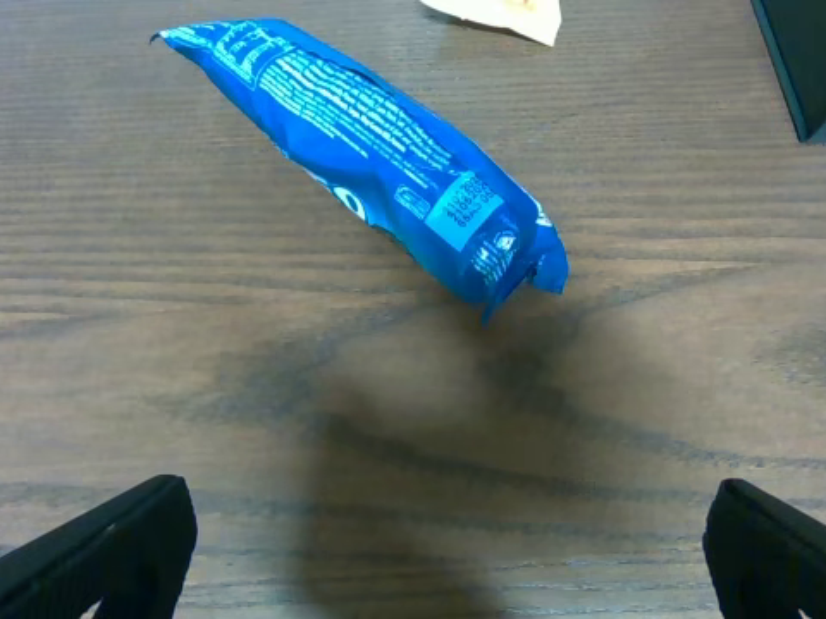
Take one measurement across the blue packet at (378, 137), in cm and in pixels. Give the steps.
Real size ≈ 4.5 cm
Opposite edges: (333, 193), (410, 98)
Apparent size = √((410 − 333)² + (193 − 98)²) = 122 px
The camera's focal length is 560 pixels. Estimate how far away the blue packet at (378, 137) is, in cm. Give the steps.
Depth = focal length × real size / apparent size = 560 × 4.5 / 122 = 20.7 cm
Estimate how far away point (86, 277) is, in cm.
22.3
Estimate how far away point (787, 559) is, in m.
0.073
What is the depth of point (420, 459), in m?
0.193
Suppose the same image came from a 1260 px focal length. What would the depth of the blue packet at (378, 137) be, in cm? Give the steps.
Depth = focal length × real size / apparent size = 1260 × 4.5 / 122 = 46.5 cm
